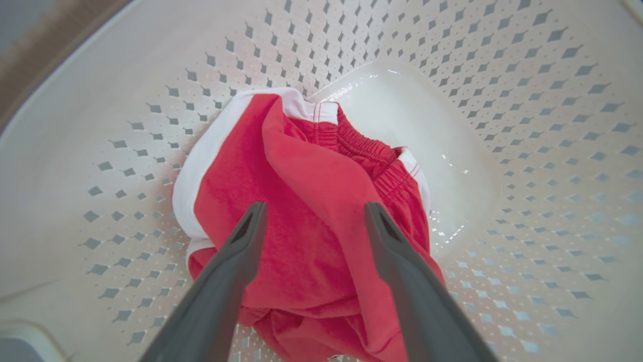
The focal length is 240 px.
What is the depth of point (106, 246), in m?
0.137
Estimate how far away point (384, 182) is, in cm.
16.7
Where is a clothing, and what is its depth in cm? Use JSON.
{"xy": [282, 154], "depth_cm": 14.4}
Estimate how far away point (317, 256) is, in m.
0.150
